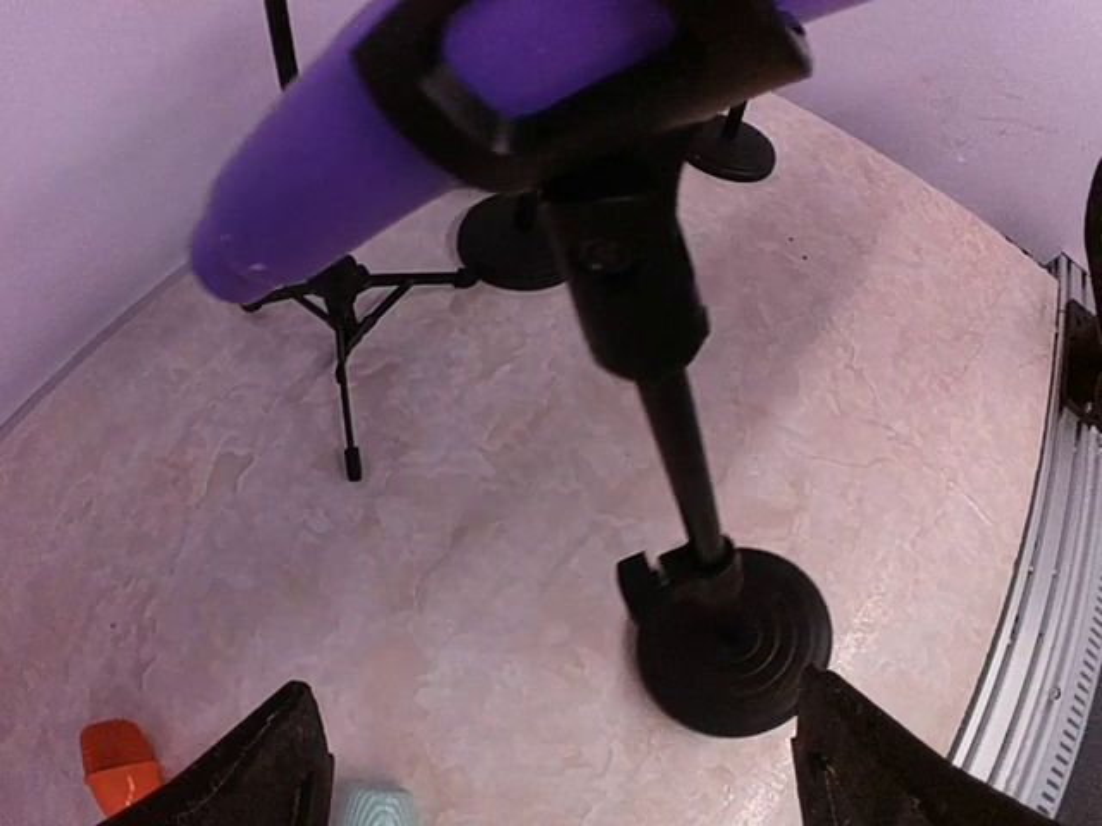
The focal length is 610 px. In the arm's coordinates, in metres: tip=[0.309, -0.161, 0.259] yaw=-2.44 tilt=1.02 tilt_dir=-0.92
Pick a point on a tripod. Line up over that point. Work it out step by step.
Tripod: at (346, 279)
Spot straight below the gripper: (523, 742)
Offset right in the picture ≈ -0.118 m
Offset up in the picture ≈ 0.263 m
Picture right, in the arm's axes = (cos(yaw), sin(yaw)) = (cos(-2.44), sin(-2.44)) = (-0.764, -0.645)
Picture up, in the arm's axes = (-sin(yaw), cos(yaw)) = (0.645, -0.764)
Move = offset right × picture right + offset up × picture up = -0.118 × (-0.764, -0.645) + 0.263 × (0.645, -0.764) = (0.260, -0.125) m
Target = tip + move = (0.309, -0.161) + (0.260, -0.125) = (0.569, -0.286) m
Length of the move = √(0.260² + (-0.125)²) = 0.288 m
Lined up before moving (within 0.02 m)? 0.288 ≥ 0.02, so no
